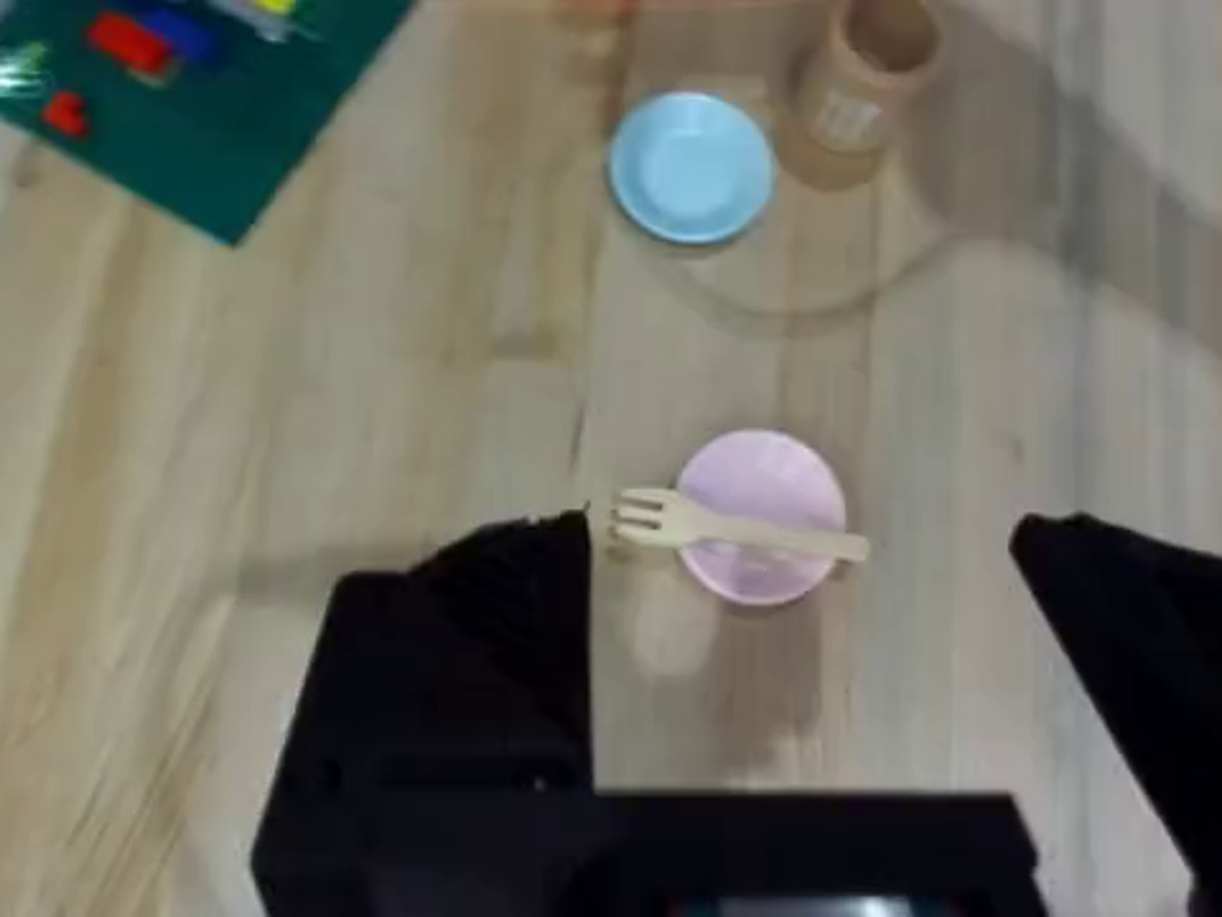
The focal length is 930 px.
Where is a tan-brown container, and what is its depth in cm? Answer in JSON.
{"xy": [874, 62], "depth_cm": 45.0}
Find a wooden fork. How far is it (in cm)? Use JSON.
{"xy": [660, 518], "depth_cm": 40.8}
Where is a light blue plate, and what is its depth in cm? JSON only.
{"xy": [693, 174], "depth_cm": 45.7}
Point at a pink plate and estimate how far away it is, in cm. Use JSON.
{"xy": [757, 475], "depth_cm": 42.5}
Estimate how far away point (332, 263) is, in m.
0.436
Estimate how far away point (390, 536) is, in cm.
41.1
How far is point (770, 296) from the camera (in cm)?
45.1
